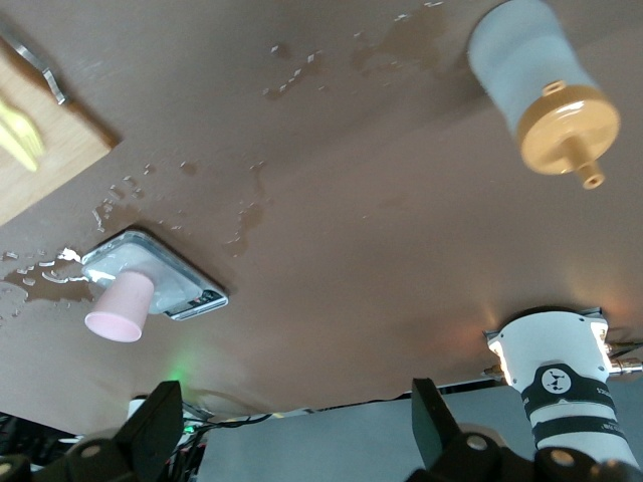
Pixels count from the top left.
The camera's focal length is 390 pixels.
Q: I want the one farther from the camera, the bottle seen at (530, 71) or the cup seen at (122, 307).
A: The cup
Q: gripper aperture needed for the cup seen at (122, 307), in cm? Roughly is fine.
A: 7 cm
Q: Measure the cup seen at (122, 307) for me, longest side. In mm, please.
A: 104 mm
